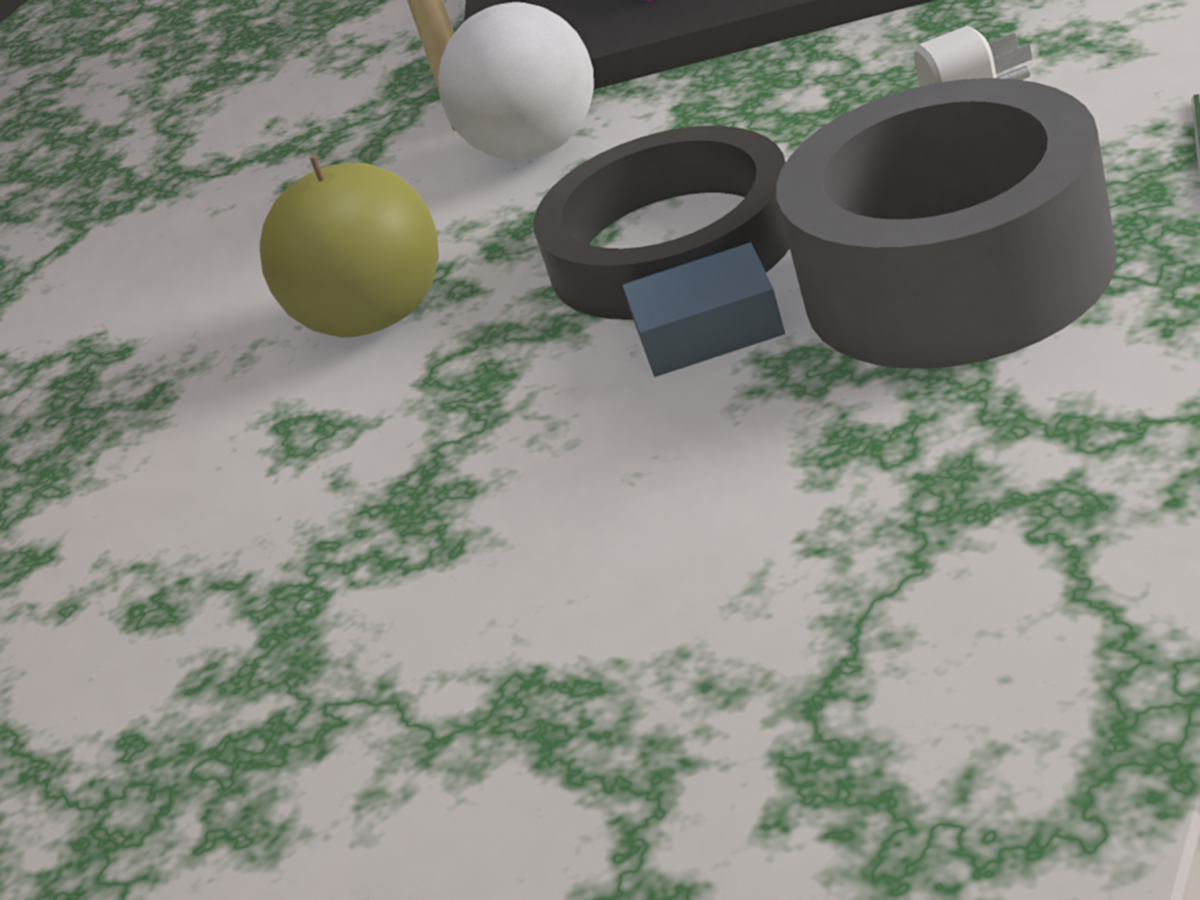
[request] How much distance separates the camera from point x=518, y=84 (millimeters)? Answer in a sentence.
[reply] The distance from the camera to point x=518, y=84 is 853 mm.
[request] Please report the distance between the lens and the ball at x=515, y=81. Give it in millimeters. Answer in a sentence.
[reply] The ball at x=515, y=81 has a depth from the camera of 853 mm.
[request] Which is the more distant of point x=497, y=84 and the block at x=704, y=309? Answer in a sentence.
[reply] Between point x=497, y=84 and the block at x=704, y=309, the object deeper in the scene is point x=497, y=84.
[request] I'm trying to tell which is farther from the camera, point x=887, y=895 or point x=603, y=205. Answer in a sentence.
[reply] Between point x=887, y=895 and point x=603, y=205, the more distant from the lens is point x=603, y=205.
